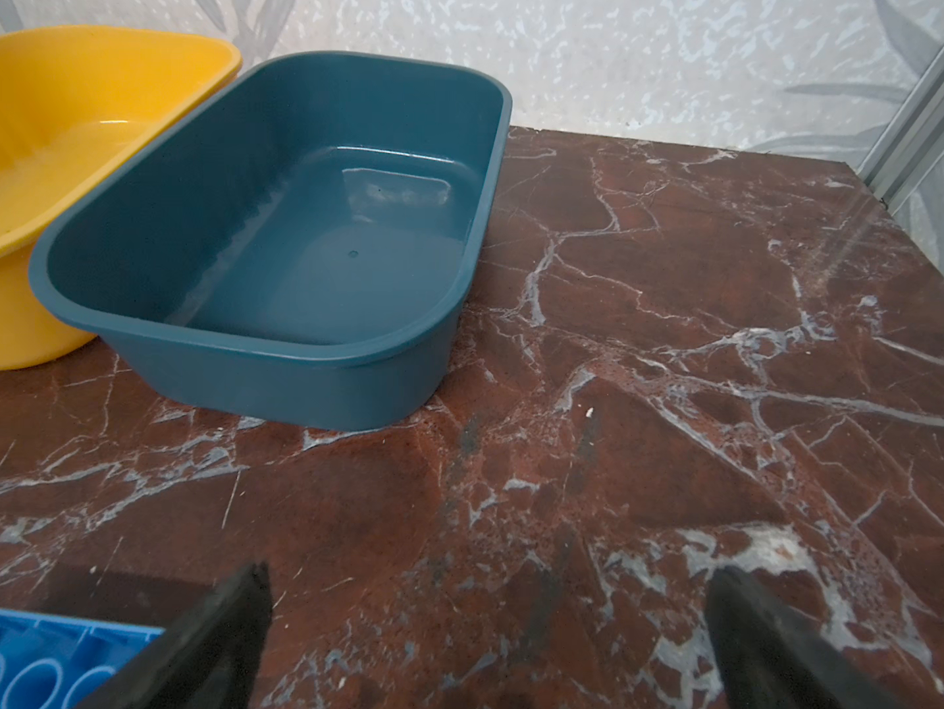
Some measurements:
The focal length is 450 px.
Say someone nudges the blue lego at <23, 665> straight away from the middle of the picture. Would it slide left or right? Left.
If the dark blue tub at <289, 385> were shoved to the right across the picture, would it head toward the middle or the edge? The middle.
